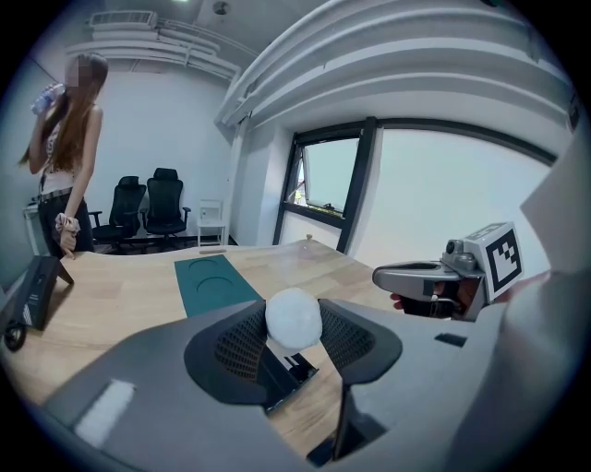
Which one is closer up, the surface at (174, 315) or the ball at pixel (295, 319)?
The ball at pixel (295, 319)

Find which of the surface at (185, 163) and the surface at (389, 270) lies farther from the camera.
The surface at (185, 163)

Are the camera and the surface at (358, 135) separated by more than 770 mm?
Yes

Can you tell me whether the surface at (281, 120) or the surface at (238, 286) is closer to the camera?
The surface at (238, 286)

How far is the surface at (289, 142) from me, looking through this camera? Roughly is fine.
1490 mm

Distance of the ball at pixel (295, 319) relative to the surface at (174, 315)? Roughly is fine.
334 mm

